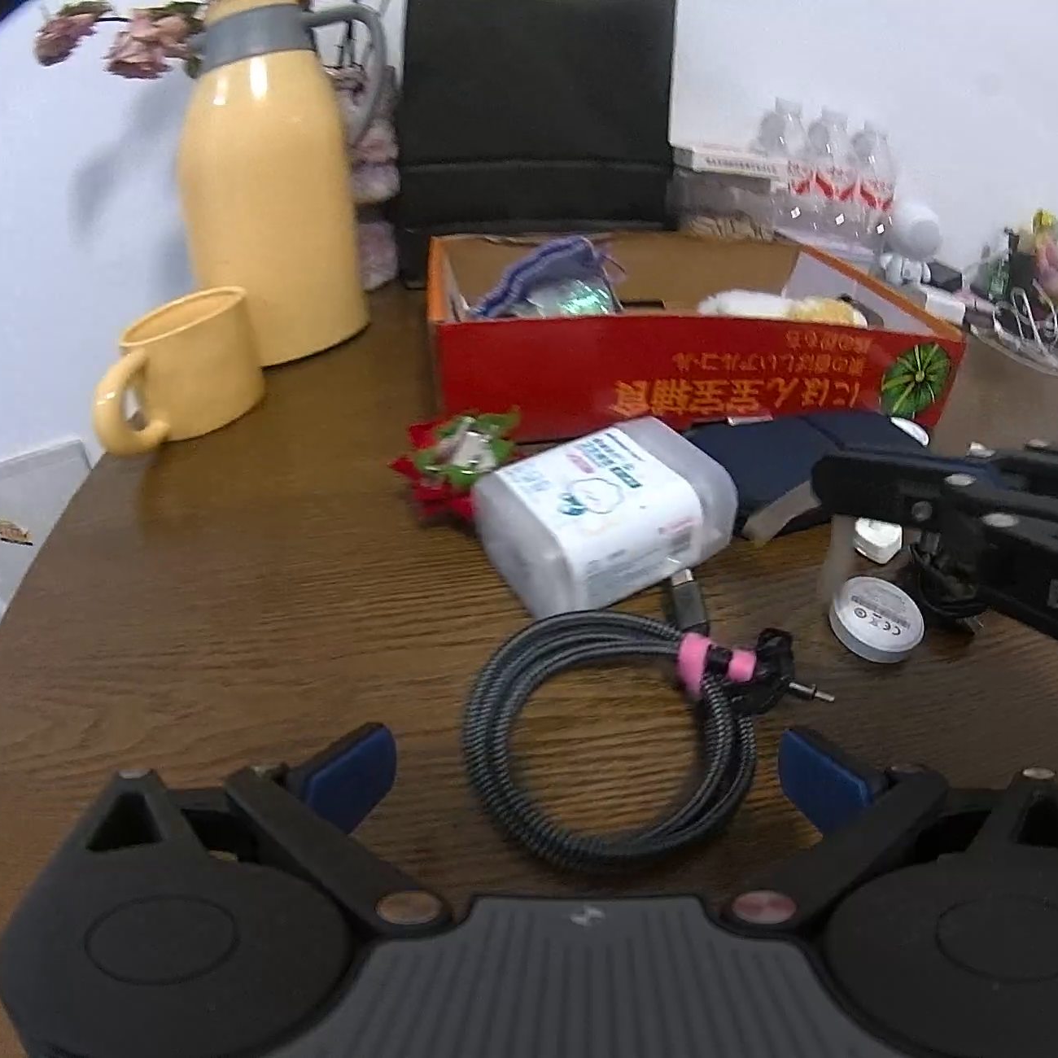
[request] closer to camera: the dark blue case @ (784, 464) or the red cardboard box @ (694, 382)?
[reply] The dark blue case
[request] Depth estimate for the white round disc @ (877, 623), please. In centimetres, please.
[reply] About 21.9 centimetres
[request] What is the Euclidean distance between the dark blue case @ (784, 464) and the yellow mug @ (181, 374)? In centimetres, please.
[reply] About 35.3 centimetres
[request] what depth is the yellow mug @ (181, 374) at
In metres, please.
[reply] About 0.297 metres
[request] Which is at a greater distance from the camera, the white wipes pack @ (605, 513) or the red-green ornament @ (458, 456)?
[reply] The red-green ornament
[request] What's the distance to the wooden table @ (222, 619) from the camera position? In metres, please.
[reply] About 0.222 metres
